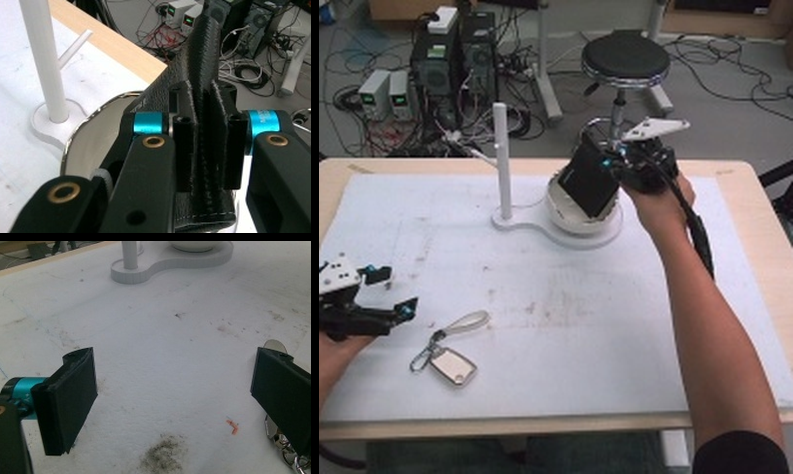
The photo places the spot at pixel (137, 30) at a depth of 1636 mm.
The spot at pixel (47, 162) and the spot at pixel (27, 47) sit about 209 mm from each other.
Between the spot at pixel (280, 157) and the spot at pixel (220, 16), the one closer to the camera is the spot at pixel (280, 157).
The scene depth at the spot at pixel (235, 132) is 86 mm.
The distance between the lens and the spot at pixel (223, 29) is 1382 mm.
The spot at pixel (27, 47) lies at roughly 395 mm from the camera.
